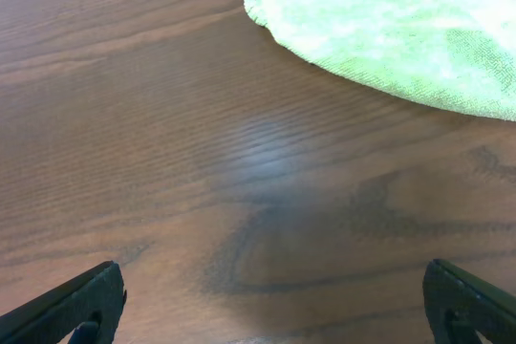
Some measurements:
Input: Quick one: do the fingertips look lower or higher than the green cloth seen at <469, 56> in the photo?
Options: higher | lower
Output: lower
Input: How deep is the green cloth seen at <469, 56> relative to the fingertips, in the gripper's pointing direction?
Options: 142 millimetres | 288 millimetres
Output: 142 millimetres
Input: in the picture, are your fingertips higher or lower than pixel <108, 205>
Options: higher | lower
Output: lower
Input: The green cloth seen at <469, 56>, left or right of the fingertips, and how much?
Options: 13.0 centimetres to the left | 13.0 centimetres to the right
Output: 13.0 centimetres to the right
